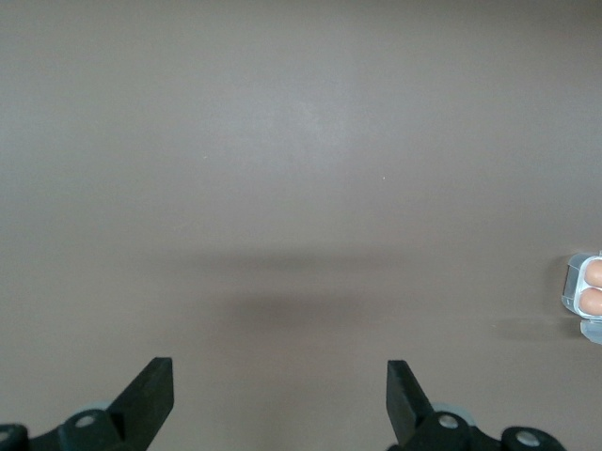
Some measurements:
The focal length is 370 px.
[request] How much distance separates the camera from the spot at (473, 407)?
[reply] 61.8 cm
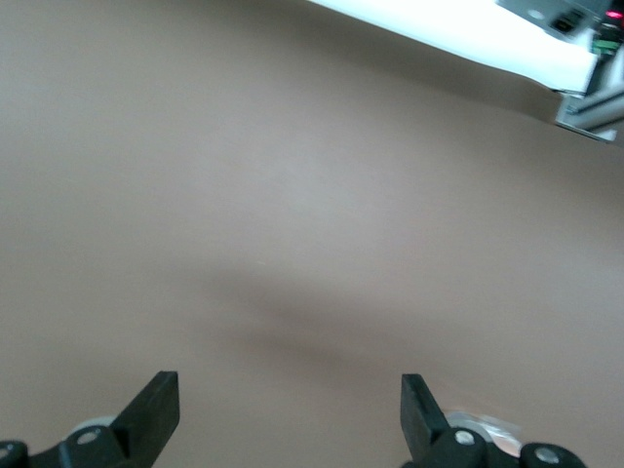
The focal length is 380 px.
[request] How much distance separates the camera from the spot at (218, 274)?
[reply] 50.9 cm
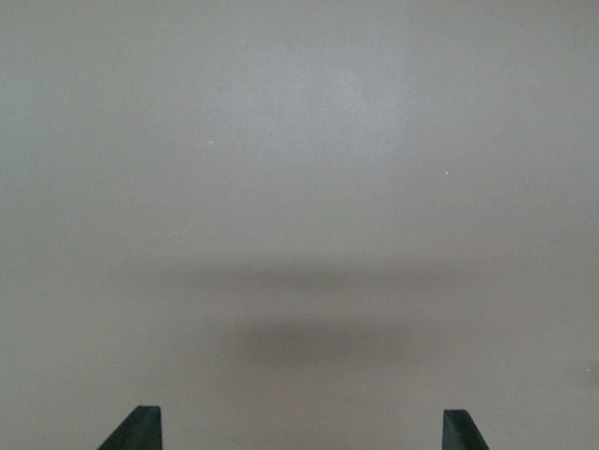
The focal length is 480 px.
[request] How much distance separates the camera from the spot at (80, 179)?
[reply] 57.2 cm
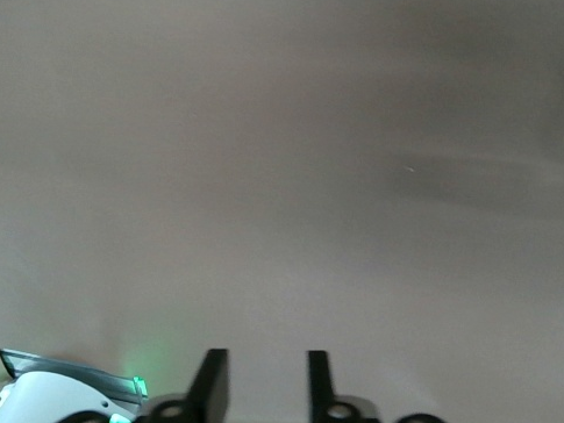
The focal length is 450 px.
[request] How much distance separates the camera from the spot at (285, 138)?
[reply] 32.1 cm
